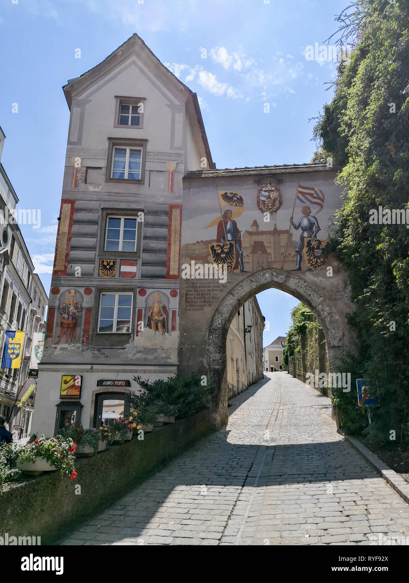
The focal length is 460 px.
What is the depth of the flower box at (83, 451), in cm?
634.4
